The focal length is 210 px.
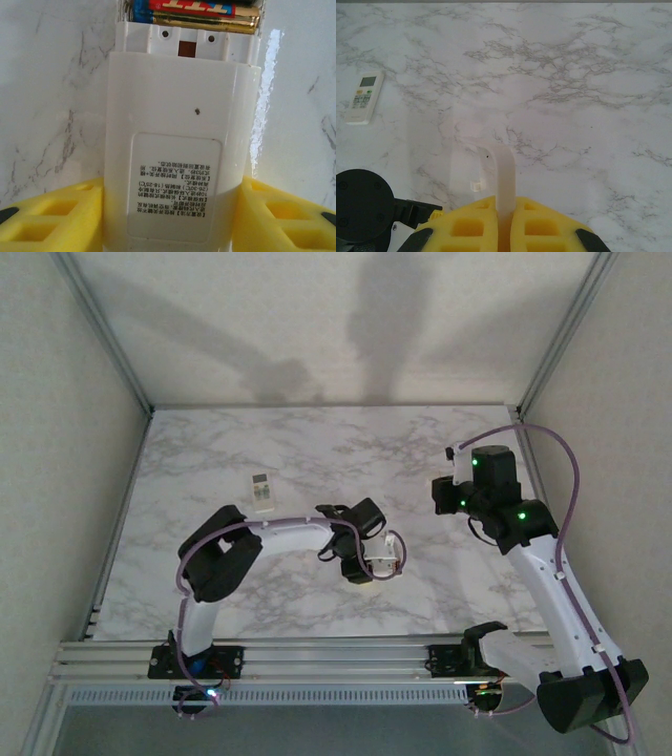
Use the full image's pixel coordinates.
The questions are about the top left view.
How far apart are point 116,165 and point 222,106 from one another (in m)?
0.04

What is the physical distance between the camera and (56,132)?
0.292 feet

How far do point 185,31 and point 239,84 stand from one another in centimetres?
2.3

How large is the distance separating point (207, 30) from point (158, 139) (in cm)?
3.8

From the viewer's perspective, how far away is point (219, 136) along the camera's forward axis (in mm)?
66

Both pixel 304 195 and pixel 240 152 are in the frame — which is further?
pixel 304 195

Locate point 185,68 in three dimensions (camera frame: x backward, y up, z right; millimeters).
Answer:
(-61, 17, 6)

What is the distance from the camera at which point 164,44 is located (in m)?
0.06

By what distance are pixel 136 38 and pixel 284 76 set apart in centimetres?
6.3

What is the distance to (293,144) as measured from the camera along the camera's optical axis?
91 mm

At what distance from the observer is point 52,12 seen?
0.08 metres

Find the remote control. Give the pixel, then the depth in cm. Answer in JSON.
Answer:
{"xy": [178, 105], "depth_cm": 6.3}

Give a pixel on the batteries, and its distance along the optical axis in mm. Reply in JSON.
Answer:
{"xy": [205, 16], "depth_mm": 64}

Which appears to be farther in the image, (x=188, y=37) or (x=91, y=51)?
(x=91, y=51)

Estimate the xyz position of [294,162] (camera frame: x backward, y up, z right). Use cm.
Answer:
(-9.2, -1.7, 5.7)

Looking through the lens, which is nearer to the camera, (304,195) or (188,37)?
(188,37)

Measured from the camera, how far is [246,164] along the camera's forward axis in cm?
9.2

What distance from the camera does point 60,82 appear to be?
0.09 m

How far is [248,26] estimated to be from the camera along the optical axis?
2.53 inches
